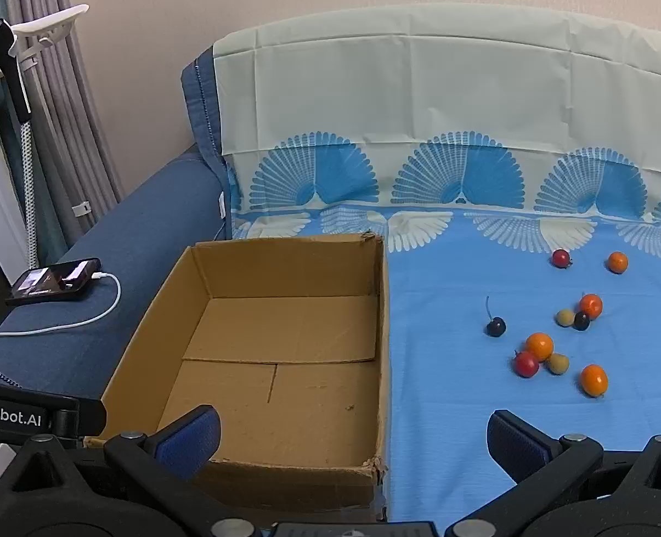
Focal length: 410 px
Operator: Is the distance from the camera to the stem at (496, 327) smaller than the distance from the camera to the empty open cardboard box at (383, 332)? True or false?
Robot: False
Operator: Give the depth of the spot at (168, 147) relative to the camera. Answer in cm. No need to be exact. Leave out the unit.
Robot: 108
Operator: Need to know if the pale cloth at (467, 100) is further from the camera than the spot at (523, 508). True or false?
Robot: True
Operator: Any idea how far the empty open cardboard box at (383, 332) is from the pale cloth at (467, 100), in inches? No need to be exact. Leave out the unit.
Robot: 22
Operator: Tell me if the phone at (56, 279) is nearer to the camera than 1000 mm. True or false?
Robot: True
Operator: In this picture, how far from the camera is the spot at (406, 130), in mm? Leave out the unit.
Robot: 760
